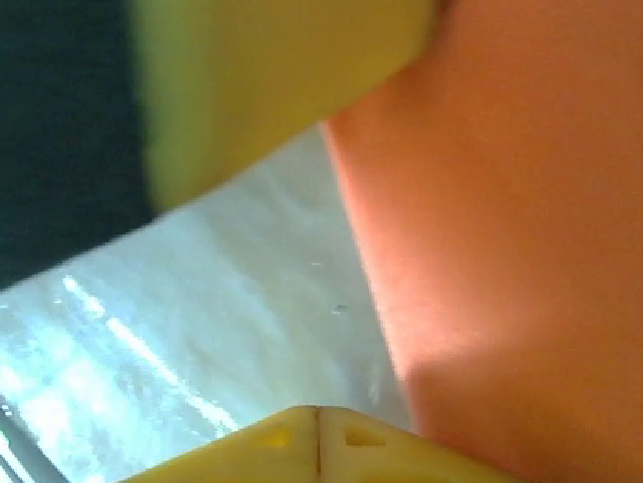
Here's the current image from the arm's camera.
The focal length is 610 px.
[request] How far does the surface at (219, 234) lie from the point of view of this shot? Answer in meters.
[reply] approx. 0.107m
[request] How far does the surface at (589, 208) lie from the point of view of this shot? Answer in meters.
[reply] approx. 0.067m
[request] How far does the surface at (414, 162) lie from the point of view of this shot? Answer in meters.
[reply] approx. 0.078m
[request] How far does the surface at (400, 74) lie from the point of view of this shot? Answer in meters.
[reply] approx. 0.075m
[request] How far does the surface at (446, 120) lie from the point of view of this shot? Answer in meters.
[reply] approx. 0.073m
